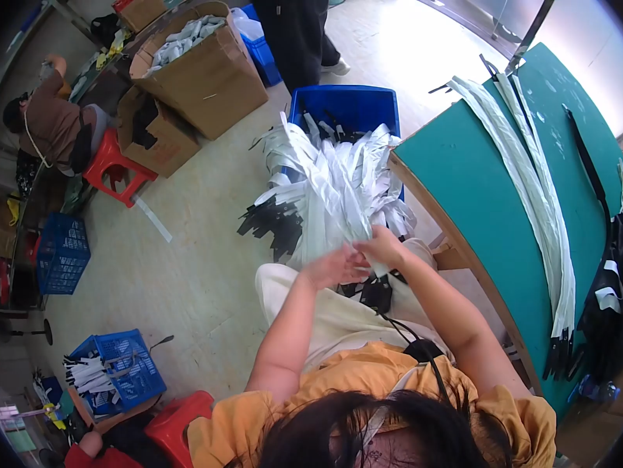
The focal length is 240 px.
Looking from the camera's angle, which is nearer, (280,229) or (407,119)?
(280,229)

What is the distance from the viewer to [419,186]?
16.33 inches

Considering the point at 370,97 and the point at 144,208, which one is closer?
the point at 370,97

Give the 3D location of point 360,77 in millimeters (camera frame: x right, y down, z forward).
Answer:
(304, -987, 1256)

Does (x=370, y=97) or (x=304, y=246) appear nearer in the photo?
(x=304, y=246)

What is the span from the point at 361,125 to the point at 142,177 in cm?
138.5

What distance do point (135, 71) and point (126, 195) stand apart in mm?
837

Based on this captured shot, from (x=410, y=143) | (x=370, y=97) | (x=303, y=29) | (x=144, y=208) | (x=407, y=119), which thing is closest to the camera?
(x=410, y=143)

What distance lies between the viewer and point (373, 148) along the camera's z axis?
77.1 centimetres

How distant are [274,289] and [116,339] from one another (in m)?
1.275

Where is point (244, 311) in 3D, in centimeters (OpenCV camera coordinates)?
(-34.1, 39.5, 114.0)

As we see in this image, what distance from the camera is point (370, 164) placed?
67.5cm

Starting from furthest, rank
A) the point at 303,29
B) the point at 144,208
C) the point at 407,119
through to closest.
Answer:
the point at 144,208
the point at 407,119
the point at 303,29

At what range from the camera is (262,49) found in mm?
1023

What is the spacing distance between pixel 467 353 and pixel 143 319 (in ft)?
5.553

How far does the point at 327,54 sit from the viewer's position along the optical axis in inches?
37.26

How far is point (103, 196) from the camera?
1.345m

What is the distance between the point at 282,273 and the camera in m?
0.607

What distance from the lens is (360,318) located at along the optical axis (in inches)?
19.65

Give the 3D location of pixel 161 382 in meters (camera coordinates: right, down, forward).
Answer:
(-0.993, 0.968, 1.115)

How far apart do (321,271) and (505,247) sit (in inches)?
14.94

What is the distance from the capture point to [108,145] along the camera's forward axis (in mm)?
935

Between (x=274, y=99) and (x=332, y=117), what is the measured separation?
507 millimetres
